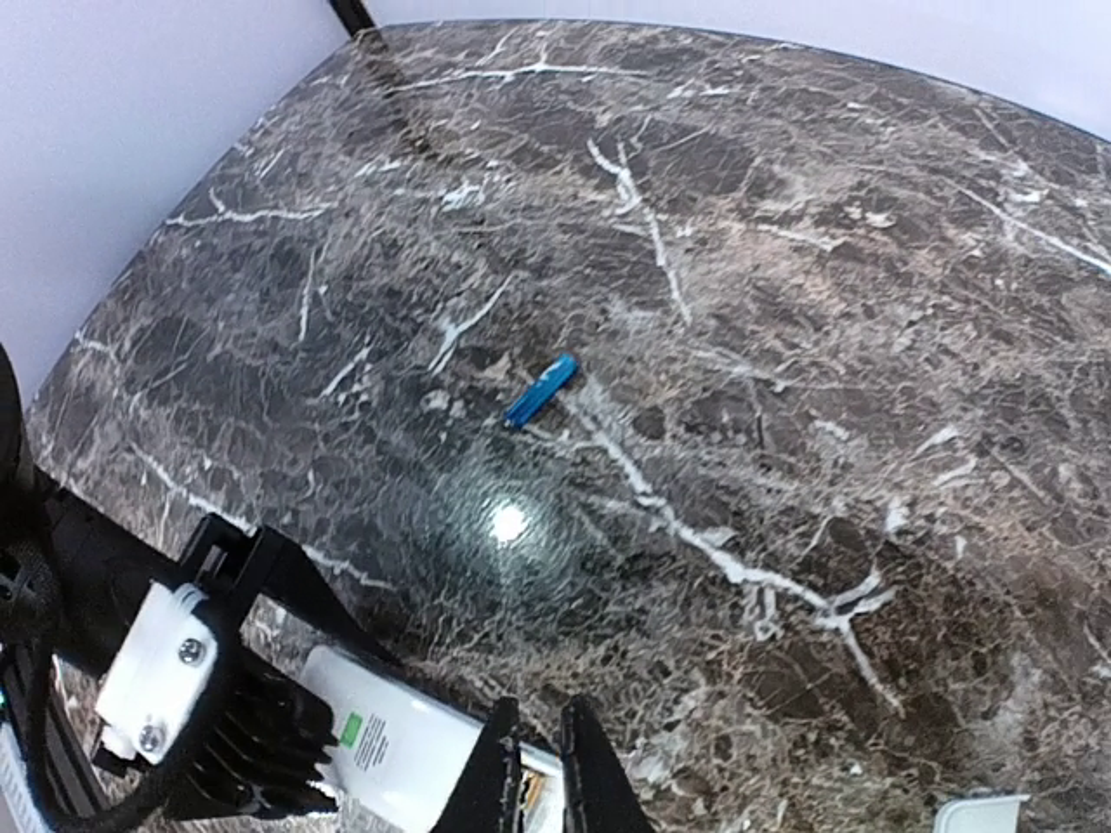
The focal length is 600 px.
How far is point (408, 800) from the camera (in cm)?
19.7
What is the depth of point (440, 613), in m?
0.25
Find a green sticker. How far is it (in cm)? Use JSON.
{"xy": [353, 728], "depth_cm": 21.7}
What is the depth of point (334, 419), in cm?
32.2
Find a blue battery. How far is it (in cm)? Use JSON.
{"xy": [565, 365], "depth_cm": 28.4}
